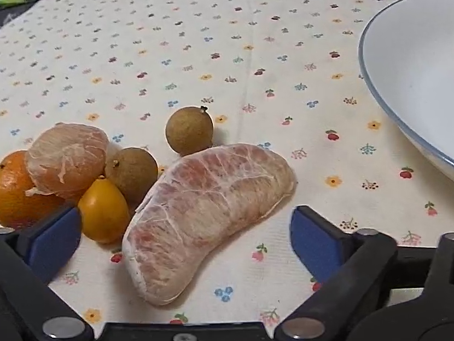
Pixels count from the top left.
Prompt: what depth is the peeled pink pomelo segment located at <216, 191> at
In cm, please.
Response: 17.3 centimeters

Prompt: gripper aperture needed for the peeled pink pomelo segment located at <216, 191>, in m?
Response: 0.038 meters

